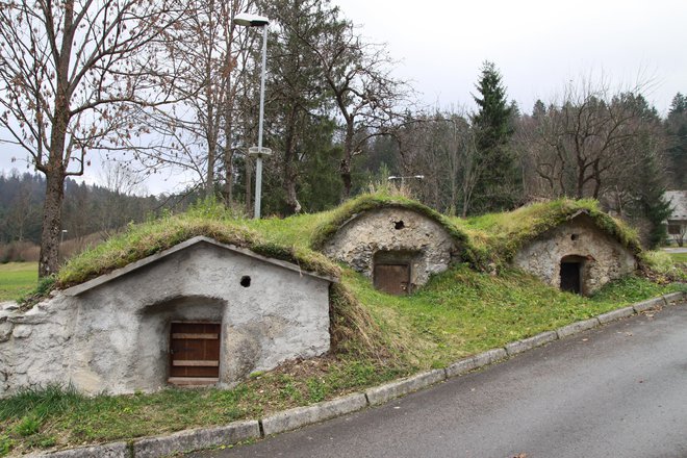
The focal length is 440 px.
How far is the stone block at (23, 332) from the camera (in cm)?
558.2
